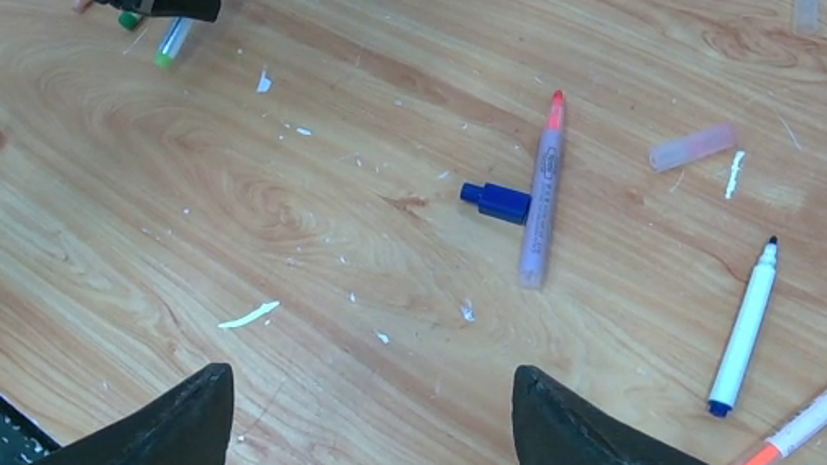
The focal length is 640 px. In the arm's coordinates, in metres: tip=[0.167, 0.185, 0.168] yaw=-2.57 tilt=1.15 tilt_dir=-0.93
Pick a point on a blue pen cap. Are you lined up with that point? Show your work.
Blue pen cap: pixel (507, 204)
Where the gripper would land if lowered straight down: (417, 428)
Offset right in the picture ≈ 0.047 m
Offset up in the picture ≈ 0.104 m
Picture right, in the arm's axes = (cos(yaw), sin(yaw)) = (cos(-2.57), sin(-2.57)) = (-0.841, -0.541)
Picture up, in the arm's axes = (-sin(yaw), cos(yaw)) = (0.541, -0.841)
Move = offset right × picture right + offset up × picture up = 0.047 × (-0.841, -0.541) + 0.104 × (0.541, -0.841) = (0.017, -0.113) m
Goal = tip + move = (0.167, 0.185) + (0.017, -0.113) = (0.184, 0.072) m
Distance to move = √(0.017² + (-0.113)²) = 0.114 m
Lined up (within 0.02 m)? 0.114 ≥ 0.02, so no
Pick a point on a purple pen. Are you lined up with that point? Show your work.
Purple pen: pixel (551, 143)
Where the gripper would land if lowered straight down: (417, 428)
Offset right in the picture ≈ 0.070 m
Offset up in the picture ≈ 0.136 m
Picture right, in the arm's axes = (cos(yaw), sin(yaw)) = (cos(-2.57), sin(-2.57)) = (-0.841, -0.541)
Picture up, in the arm's axes = (-sin(yaw), cos(yaw)) = (0.541, -0.841)
Move = offset right × picture right + offset up × picture up = 0.070 × (-0.841, -0.541) + 0.136 × (0.541, -0.841) = (0.015, -0.152) m
Goal = tip + move = (0.167, 0.185) + (0.015, -0.152) = (0.182, 0.033) m
Distance to move = √(0.015² + (-0.152)²) = 0.153 m
Lined up (within 0.02 m)? 0.153 ≥ 0.02, so no
